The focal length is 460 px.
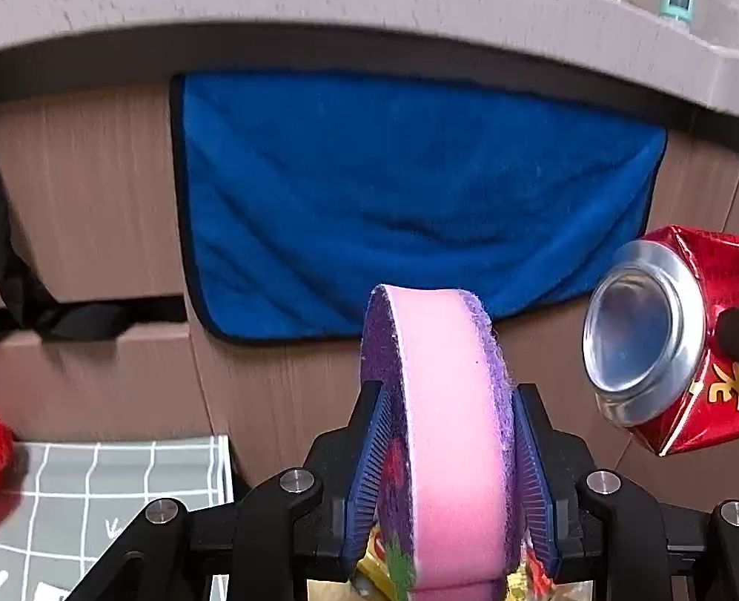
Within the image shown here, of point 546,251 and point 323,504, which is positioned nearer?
point 323,504

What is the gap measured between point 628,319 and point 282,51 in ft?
0.694

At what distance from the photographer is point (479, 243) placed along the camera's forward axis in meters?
0.297

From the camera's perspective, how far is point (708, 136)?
298 millimetres

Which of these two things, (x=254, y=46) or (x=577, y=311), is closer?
(x=254, y=46)

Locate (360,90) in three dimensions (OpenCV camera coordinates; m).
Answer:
(-0.008, -0.112, 0.228)

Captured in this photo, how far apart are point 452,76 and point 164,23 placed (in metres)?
0.164

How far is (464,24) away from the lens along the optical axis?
206 millimetres

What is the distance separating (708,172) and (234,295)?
1.281ft

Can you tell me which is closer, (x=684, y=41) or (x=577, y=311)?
(x=684, y=41)

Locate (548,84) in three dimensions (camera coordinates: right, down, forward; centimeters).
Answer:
(11.3, -14.0, 25.5)

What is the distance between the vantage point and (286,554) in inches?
2.53

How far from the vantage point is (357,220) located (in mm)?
263

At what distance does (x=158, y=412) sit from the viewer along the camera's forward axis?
0.306 metres

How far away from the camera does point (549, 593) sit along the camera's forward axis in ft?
0.751

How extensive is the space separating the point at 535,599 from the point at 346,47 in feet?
1.116

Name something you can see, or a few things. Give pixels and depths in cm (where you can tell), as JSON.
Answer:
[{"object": "blue towel", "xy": [417, 196], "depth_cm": 26.6}, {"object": "grid-patterned table", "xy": [76, 486]}]

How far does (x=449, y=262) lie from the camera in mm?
296
